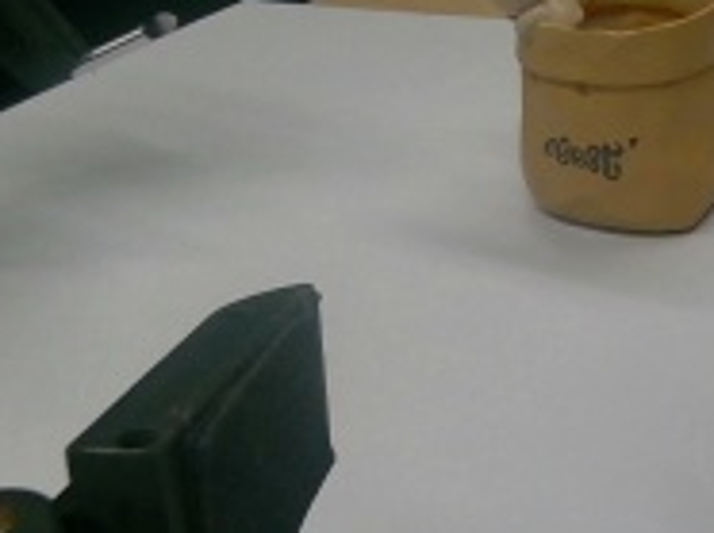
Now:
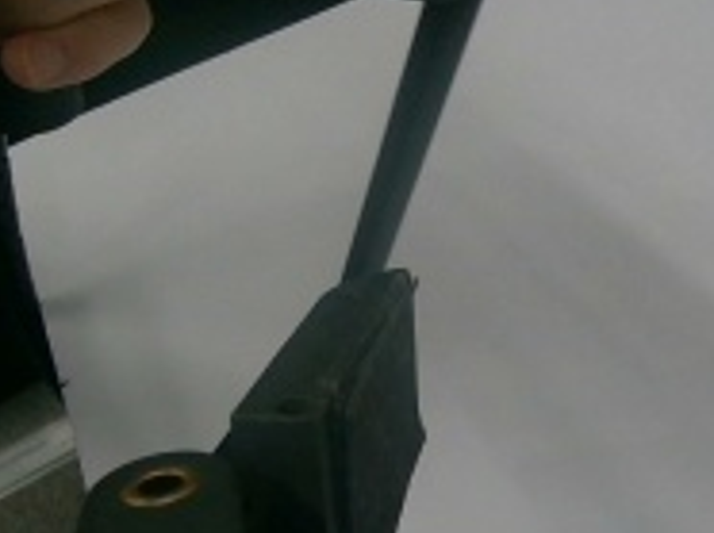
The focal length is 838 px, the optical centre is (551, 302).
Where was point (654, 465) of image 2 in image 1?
[56, 423]
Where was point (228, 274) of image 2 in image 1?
out of view
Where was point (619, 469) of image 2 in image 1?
[29, 432]
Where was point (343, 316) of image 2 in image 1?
on the gripper
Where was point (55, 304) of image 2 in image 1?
out of view
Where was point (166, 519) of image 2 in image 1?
on the gripper
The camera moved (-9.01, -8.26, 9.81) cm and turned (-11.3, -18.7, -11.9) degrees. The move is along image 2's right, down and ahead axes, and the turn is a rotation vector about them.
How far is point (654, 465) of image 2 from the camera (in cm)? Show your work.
Same point in image 1: (56, 423)
Lens distortion: small
With the camera's turn undone = (56, 423) rotated by (11.3, 18.7, 11.9) degrees = (377, 186)
Parallax in y = 186 - 465 = -279 px
Pixels from centre = 186 - 302 = -116 px
Depth = (focal length × move down - pixels from centre × move ahead) / parallax = (838 × (-8.26) - (-116) × 9.81) / (-279) = (-6921.88 - (-1137.96)) / (-279) = -5783.92 / (-279) = 20.7 cm
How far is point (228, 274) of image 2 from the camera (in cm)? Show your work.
Same point in image 1: out of view, so can't triangulate
Depth ≈ 30.0 cm
